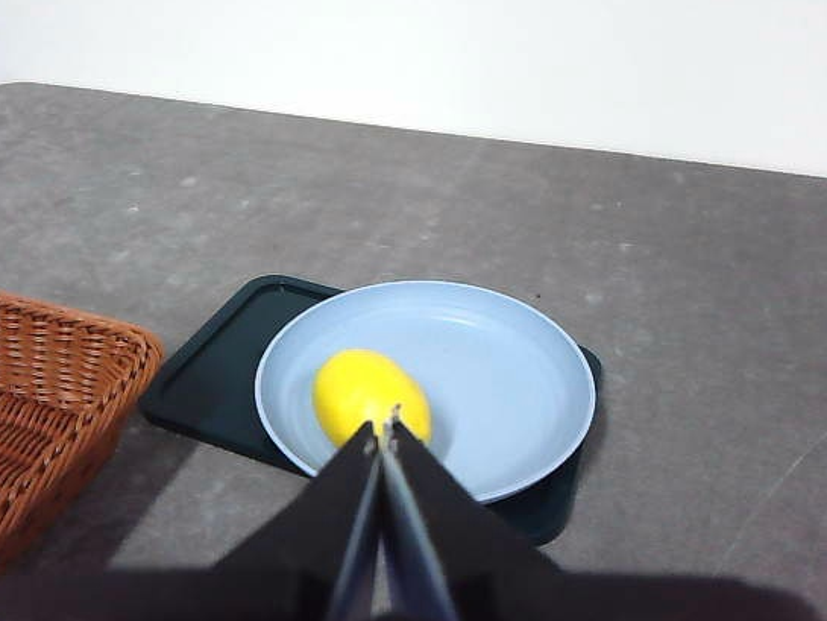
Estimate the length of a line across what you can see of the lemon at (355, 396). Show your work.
Real span ≈ 5.9 cm
Endpoints: (313, 400), (422, 392)
Span in pixels = √((422 − 313)² + (400 − 392)²) = 109 px
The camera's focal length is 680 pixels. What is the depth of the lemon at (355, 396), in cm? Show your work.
Depth = focal length × real span / span in pixels = 680 × 5.9 / 109 = 36.8 cm
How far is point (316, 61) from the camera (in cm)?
79.6
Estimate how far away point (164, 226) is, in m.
0.625
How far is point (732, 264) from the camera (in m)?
0.555
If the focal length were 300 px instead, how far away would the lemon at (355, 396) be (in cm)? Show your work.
Depth = focal length × real span / span in pixels = 300 × 5.9 / 109 = 16.2 cm
